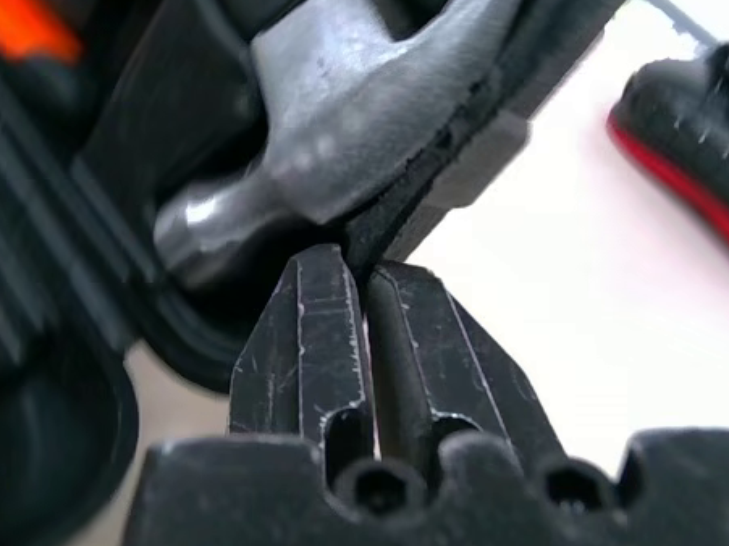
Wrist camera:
Between the surface at (x=652, y=165) and the surface at (x=340, y=184), what's closest to the camera? Format: JSON
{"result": "surface at (x=340, y=184)"}

Between the surface at (x=241, y=91) and the surface at (x=458, y=496), what's closest to the camera? Format: JSON
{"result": "surface at (x=458, y=496)"}

Between the surface at (x=615, y=115) and the surface at (x=13, y=390), what's closest to the camera? Format: JSON
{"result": "surface at (x=13, y=390)"}

Estimate depth: the surface at (x=401, y=495). Give it in inches. Format: JSON
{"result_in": 2.5}

Estimate, in the real 3D scene, the distance from the surface at (x=652, y=165) to the surface at (x=401, y=495). Give it in inches. Format: JSON
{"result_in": 14.7}

